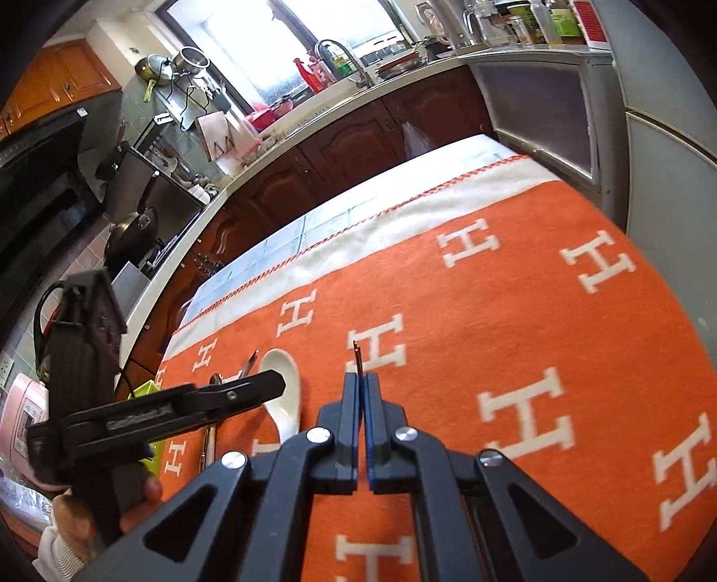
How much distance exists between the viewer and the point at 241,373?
0.260 m

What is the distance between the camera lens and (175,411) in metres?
0.100

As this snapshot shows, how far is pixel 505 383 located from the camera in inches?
5.13

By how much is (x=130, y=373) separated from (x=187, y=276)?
1.142ft

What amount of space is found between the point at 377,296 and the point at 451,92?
1.009m

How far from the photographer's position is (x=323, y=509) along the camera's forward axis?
13.4cm

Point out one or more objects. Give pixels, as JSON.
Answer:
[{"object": "fork", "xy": [356, 356]}]

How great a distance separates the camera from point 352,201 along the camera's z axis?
38.6 centimetres

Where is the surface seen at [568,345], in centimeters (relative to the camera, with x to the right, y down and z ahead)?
(11.7, 2.1, 11.9)

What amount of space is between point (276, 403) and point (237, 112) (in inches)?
66.16

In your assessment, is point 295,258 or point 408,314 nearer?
point 408,314

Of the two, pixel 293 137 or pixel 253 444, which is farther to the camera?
pixel 293 137

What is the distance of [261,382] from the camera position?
0.160m

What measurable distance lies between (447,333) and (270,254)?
0.339 m

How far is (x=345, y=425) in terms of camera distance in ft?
0.280

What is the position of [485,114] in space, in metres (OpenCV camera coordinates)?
(0.499, -0.765, 0.796)

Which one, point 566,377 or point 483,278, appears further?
point 483,278

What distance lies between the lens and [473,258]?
0.196 meters
